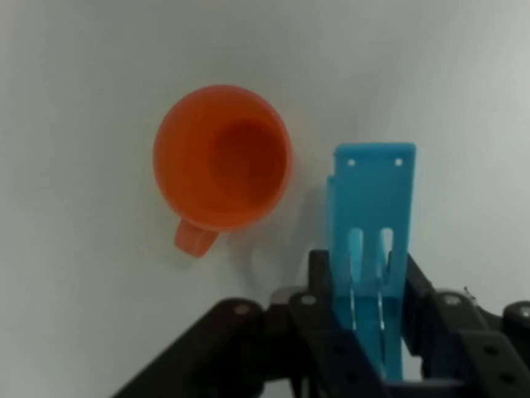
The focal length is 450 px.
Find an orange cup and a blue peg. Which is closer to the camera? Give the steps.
Orange cup: pixel (239, 172), depth ~ 21.7 cm
Blue peg: pixel (374, 196), depth ~ 13.4 cm
Compare the depths: 13.4 < 21.7
Closer to the camera: blue peg
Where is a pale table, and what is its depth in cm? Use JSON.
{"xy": [527, 154], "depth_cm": 19.2}
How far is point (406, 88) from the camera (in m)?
0.200
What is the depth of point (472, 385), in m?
0.091
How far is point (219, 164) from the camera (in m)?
0.218
